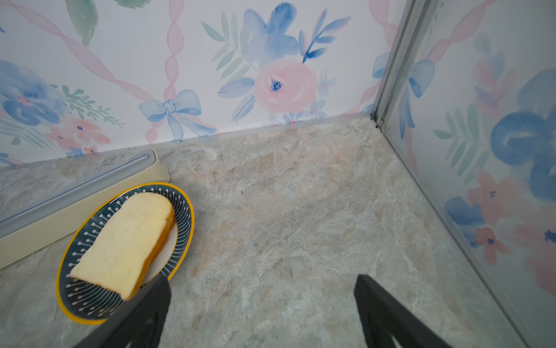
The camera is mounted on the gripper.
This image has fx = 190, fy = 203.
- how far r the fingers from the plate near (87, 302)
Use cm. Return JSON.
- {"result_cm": 32.4}
